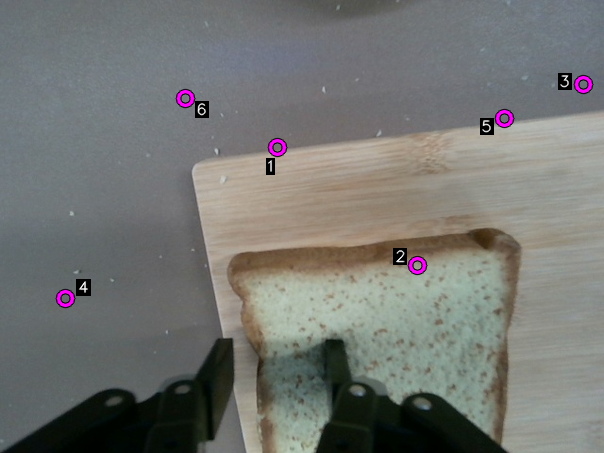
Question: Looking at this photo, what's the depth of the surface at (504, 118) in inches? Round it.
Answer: 6

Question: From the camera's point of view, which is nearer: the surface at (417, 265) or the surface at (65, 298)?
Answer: surface at (417, 265)

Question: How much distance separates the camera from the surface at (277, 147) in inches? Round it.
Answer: 7

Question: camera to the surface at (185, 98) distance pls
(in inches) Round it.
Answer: 6

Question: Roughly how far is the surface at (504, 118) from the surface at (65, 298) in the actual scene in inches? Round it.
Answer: 9

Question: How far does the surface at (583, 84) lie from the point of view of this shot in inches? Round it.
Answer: 6

